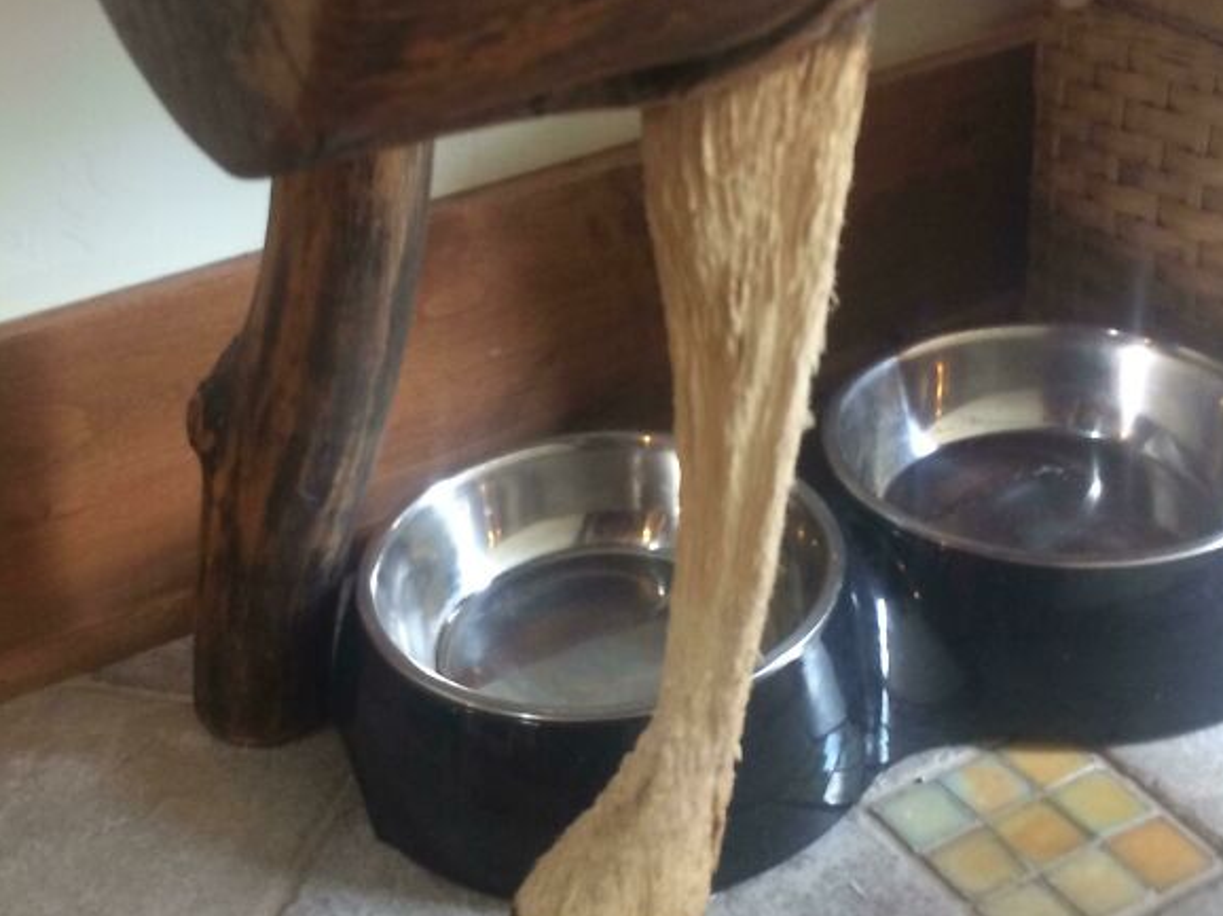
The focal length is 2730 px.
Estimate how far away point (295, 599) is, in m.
0.989
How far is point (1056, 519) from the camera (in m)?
1.081
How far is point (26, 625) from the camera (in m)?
1.046
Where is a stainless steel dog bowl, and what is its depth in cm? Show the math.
Position in the image: (570, 663)
Edge pixels: (337, 658), (841, 667)
Apparent span = √((841 - 337)² + (667 - 658)²) = 504 px
Real span ≈ 18.3 cm
Depth = focal length · real span / apparent span = 2730 · 18.3 / 504 = 99.1 cm
